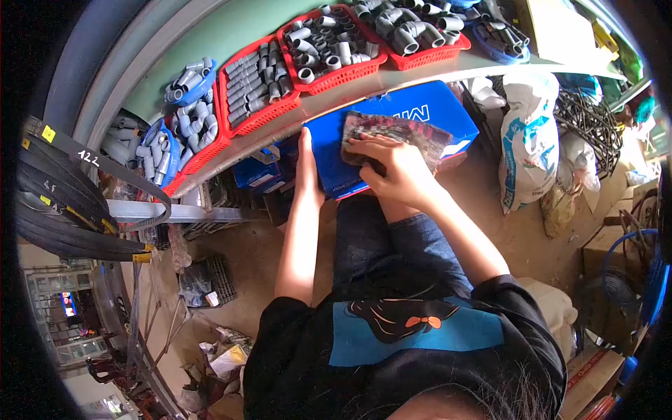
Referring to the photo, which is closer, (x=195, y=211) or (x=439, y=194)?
(x=439, y=194)

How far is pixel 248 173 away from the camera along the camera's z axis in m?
0.684

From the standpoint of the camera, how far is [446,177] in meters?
1.032

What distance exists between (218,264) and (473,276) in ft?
4.258

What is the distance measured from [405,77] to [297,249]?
0.452 m

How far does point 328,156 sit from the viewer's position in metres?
0.348

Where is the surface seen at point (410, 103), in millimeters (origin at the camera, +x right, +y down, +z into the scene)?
(115, -191, 342)

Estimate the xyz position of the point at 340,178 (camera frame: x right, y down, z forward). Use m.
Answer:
(-0.009, -0.051, 0.348)

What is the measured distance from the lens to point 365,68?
384mm

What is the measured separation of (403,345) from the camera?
188 millimetres

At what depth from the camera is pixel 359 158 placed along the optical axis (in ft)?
1.041

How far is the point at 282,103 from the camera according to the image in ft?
1.333

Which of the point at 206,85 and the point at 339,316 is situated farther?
the point at 206,85

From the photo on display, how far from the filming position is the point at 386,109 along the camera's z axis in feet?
1.141

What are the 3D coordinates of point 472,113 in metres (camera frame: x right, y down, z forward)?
(0.604, -0.464, 0.826)

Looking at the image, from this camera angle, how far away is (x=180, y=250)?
0.968m

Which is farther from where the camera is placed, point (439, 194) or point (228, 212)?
point (228, 212)

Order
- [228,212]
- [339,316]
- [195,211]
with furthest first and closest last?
[228,212], [195,211], [339,316]

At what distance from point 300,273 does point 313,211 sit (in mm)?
114

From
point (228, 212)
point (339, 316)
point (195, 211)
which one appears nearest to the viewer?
point (339, 316)

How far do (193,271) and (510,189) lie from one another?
1.788m

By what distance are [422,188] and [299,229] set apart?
204 millimetres

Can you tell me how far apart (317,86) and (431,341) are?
1.554 ft
